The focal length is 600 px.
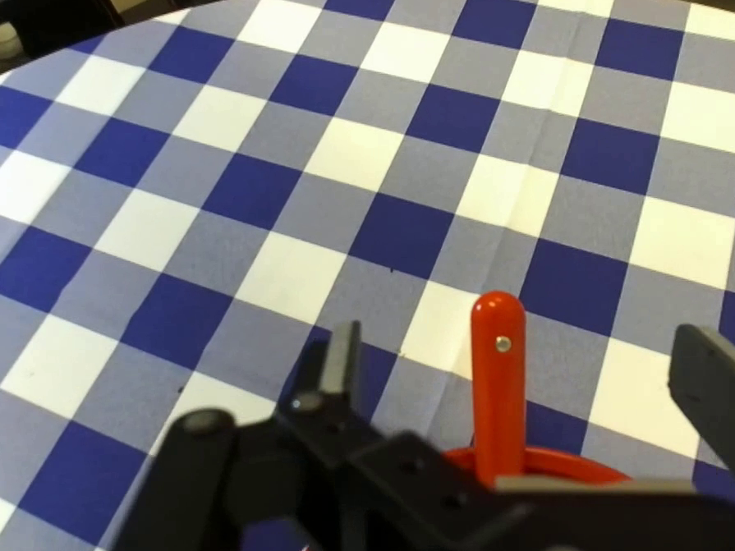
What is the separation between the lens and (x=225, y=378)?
28.5 centimetres

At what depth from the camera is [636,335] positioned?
0.877 ft

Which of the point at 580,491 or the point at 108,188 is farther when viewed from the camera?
the point at 108,188

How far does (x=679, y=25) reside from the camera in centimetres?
34.4

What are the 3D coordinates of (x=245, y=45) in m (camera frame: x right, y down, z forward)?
(-0.076, -0.144, 0.383)

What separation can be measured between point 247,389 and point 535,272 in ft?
0.48

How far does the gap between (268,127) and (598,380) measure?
225mm

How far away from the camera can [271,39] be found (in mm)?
383

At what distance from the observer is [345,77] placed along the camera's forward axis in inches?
14.18

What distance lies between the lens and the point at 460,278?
29.2cm

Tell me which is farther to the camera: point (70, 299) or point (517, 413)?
point (70, 299)

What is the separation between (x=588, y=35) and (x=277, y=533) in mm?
315

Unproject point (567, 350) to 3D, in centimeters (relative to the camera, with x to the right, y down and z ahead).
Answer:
(9.1, 3.4, 26.9)

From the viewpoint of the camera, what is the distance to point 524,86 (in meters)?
0.34

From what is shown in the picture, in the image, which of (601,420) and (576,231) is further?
(576,231)

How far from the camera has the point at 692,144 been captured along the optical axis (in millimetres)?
307

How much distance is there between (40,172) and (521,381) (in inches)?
12.02

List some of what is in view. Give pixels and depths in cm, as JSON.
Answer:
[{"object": "red handle", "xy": [499, 383], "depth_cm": 18.6}]
